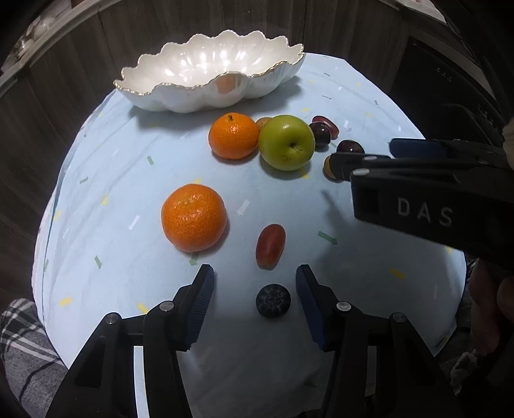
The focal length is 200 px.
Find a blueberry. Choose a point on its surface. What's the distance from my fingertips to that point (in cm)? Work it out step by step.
Where the fingertips would meet: pixel (254, 270), depth ≈ 13.1 cm
Blueberry: pixel (273, 301), depth ≈ 10.9 cm
Forward = object depth − fingertip depth = 10.9 − 13.1 = -2.2 cm
Right of the fingertips ≈ 1.1 cm
Down from the fingertips ≈ 1.4 cm
Straight-line distance = √(forward² + right² + down²) = √((-2.2)² + 1.1² + 1.4²) = 2.8 cm
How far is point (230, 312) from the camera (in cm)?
11.6
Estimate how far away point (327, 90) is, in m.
0.25
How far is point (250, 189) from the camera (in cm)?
16.1
